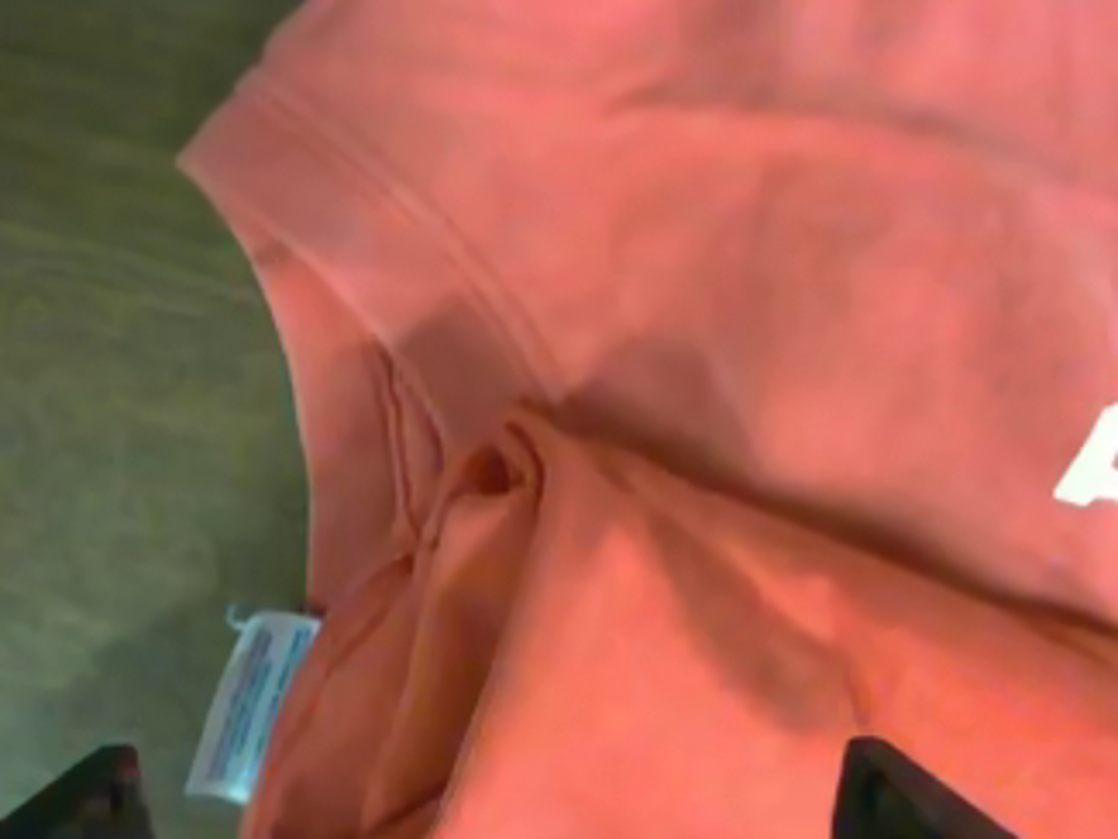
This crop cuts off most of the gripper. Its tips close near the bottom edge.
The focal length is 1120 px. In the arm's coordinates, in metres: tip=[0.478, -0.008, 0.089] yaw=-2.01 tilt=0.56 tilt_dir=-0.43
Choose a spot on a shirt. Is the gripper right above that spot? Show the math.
Shirt: at (847, 338)
Going straight down, the gripper lands at: (497, 694)
Error right in the image ≈ 0.062 m
Error up in the image ≈ 0.057 m
Image right, in the arm's axes = (cos(yaw), sin(yaw)) = (cos(-2.01), sin(-2.01)) = (-0.425, -0.905)
Image up, in the arm's axes = (-sin(yaw), cos(yaw)) = (0.905, -0.425)
Move = error right × image right + error up × image up = 0.062 × (-0.425, -0.905) + 0.057 × (0.905, -0.425) = (0.025, -0.080) m
Target = tip + move = (0.478, -0.008) + (0.025, -0.080) = (0.503, -0.088) m
Length of the move = √(0.025² + (-0.080)²) = 0.084 m
Lined up (within 0.02 m)? 0.084 ≥ 0.02, so no
